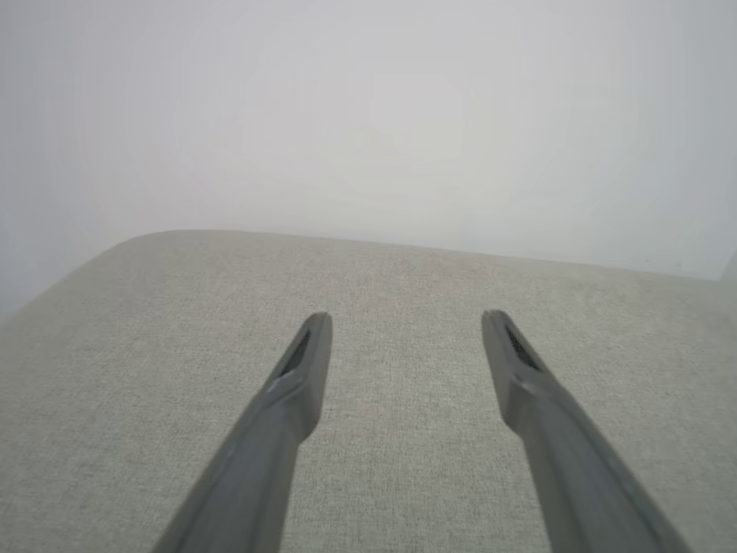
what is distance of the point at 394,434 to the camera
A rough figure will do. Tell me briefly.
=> Roughly 24 centimeters from the viewpoint.
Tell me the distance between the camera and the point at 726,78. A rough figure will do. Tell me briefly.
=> 52 centimeters.
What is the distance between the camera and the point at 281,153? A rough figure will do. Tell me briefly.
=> Estimated at 61 centimeters.
